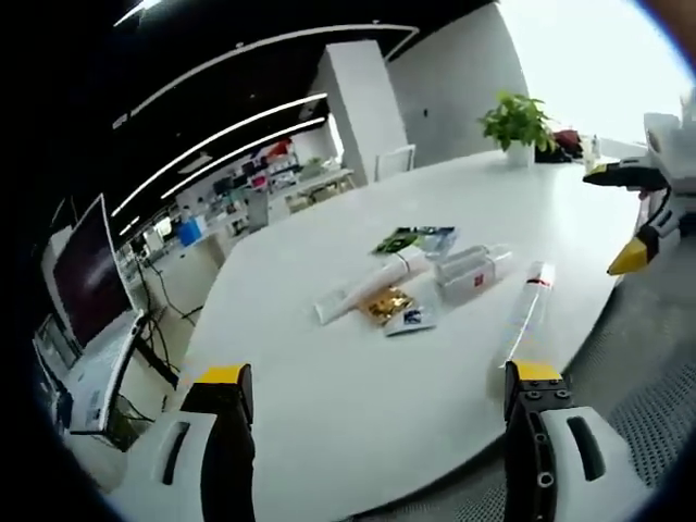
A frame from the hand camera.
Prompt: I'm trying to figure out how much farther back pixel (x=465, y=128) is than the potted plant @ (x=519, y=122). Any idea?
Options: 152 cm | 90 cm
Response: 152 cm

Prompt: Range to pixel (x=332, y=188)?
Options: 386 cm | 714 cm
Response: 386 cm

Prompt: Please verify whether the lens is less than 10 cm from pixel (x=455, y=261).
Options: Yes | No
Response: No

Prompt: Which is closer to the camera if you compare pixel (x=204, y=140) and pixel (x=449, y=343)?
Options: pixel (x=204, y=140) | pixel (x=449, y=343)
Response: pixel (x=449, y=343)

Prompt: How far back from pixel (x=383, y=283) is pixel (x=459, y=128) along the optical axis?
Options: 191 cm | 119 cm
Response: 191 cm

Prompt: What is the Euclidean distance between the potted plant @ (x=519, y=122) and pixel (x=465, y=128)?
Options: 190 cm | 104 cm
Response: 190 cm

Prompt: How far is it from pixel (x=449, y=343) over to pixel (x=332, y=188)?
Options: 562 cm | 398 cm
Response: 398 cm

